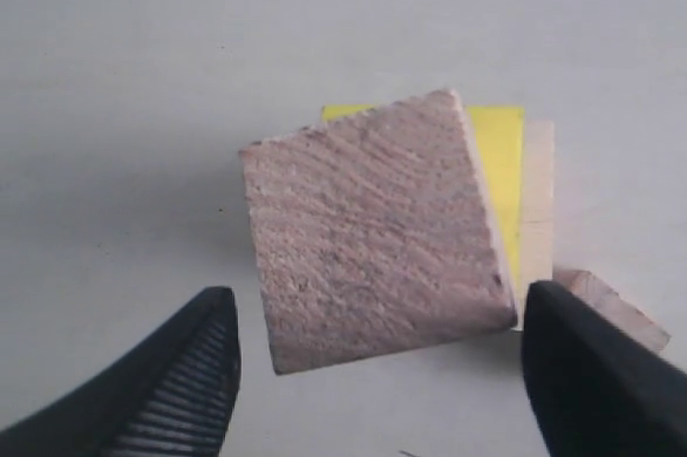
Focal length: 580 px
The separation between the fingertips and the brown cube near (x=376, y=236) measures 19 millimeters.
